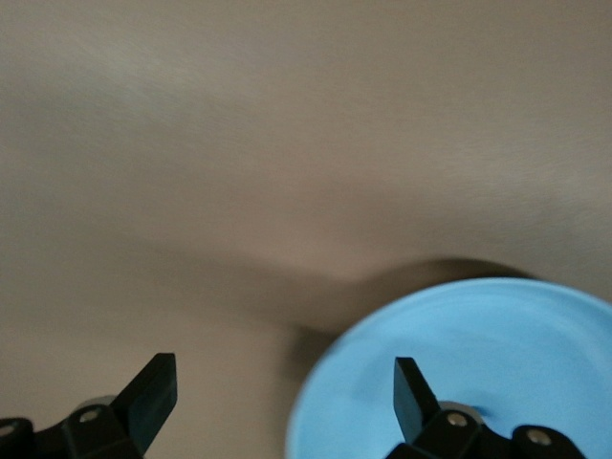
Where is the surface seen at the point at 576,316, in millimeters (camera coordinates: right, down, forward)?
(127, 40, 175)

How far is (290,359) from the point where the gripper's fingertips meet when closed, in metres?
0.048

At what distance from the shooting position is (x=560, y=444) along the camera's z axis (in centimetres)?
9.4

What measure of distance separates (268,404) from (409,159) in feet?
0.526

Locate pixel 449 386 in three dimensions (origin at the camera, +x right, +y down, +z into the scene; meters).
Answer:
(0.077, 0.084, 0.201)

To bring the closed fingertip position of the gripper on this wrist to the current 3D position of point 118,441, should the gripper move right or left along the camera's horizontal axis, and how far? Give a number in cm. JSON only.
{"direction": "left", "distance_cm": 3.5}

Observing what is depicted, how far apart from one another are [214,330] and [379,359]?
93mm

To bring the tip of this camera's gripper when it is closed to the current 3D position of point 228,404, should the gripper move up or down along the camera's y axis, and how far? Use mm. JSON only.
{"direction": "down", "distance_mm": 40}

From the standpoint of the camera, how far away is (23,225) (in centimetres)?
20.5

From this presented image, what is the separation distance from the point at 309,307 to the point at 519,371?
4.64 inches

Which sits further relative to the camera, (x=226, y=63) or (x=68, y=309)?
(x=68, y=309)

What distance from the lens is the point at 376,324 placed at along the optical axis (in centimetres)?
18.8

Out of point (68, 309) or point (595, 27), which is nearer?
point (595, 27)

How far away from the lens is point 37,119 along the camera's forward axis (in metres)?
0.193

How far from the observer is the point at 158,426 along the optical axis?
5.28 inches

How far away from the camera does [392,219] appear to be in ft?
0.632

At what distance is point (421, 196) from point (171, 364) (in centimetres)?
13.9

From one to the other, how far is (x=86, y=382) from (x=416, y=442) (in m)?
0.212

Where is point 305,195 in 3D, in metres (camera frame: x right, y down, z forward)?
(-0.002, -0.020, 0.193)

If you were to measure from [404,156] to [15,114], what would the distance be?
20.3 centimetres

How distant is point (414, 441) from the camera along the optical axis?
0.296 feet

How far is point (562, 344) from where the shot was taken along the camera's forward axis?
0.187 m

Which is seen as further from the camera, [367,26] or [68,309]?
[68,309]

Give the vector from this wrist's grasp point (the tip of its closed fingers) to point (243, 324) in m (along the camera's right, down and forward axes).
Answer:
(-0.027, -0.011, 0.045)

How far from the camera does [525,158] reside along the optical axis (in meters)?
0.183
